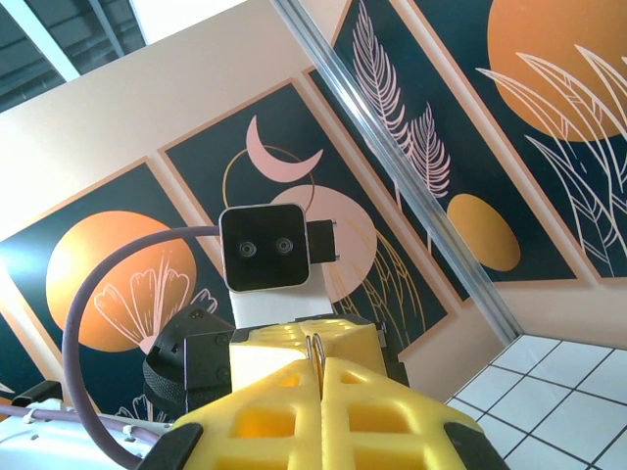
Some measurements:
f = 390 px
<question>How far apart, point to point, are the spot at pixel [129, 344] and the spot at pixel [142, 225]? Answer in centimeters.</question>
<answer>22.2 cm</answer>
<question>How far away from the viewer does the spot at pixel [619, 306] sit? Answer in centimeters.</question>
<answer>57.8 cm</answer>
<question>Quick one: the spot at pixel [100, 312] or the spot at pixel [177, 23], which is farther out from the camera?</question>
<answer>The spot at pixel [177, 23]</answer>
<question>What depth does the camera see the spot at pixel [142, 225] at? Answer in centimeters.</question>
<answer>74.1 cm</answer>
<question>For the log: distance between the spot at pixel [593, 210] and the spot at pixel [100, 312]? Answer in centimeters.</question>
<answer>81.5 cm</answer>
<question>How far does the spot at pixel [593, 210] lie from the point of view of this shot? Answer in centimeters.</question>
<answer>52.4 cm</answer>
